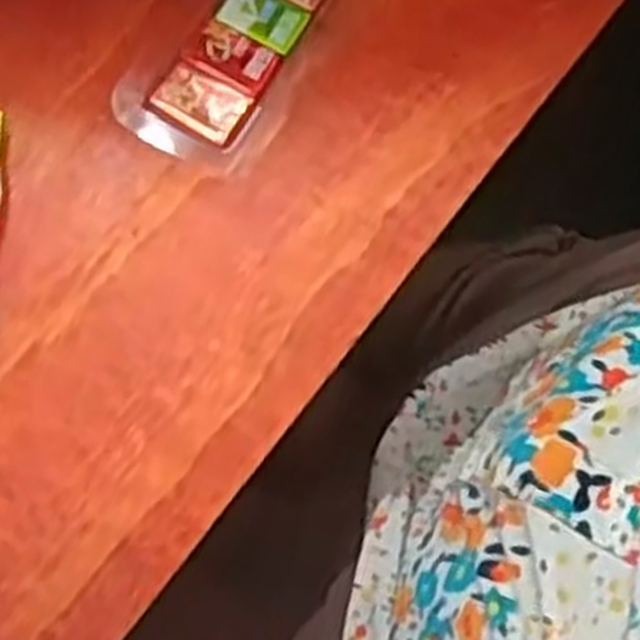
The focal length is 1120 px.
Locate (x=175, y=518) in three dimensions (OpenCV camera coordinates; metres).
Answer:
(-0.039, 0.054, 0.302)

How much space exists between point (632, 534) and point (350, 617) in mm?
96

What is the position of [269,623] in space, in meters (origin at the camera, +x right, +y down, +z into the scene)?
(-0.018, 0.103, 0.380)

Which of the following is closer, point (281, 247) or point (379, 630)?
point (281, 247)

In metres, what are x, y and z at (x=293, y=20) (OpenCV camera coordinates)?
(-0.008, -0.090, 0.335)

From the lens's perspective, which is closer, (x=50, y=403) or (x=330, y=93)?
(x=50, y=403)

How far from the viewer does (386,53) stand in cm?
34.5

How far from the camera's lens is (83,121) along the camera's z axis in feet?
1.075

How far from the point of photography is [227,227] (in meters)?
0.326

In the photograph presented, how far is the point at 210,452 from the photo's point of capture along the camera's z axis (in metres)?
0.308

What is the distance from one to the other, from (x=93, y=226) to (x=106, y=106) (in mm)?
37

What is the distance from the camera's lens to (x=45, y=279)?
1.036 feet

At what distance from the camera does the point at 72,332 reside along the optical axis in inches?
12.31

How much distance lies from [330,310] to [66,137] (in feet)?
0.308

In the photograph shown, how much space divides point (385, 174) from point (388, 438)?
105mm

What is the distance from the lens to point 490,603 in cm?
33.5

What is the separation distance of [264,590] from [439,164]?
155 mm

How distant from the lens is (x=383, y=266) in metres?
0.326

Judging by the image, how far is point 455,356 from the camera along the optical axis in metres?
0.420

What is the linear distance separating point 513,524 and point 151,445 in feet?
0.365
